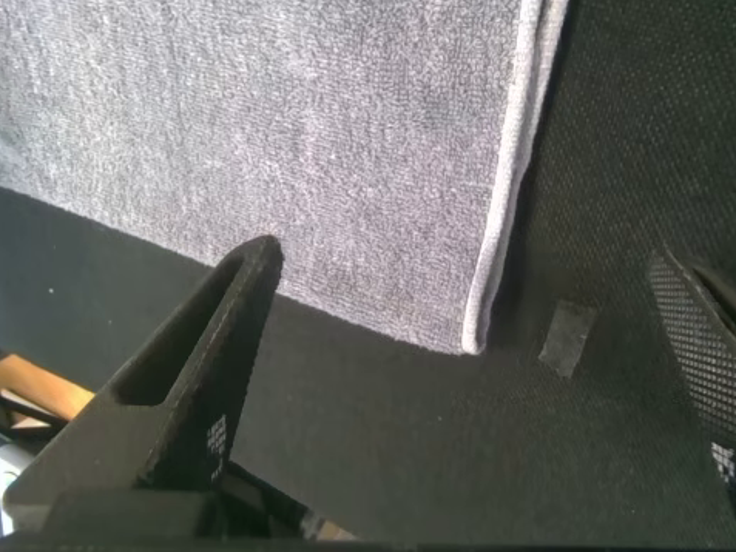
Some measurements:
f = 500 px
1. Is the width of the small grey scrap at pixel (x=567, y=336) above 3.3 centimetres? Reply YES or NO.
NO
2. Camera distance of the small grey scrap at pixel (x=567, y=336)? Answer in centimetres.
18.8 centimetres
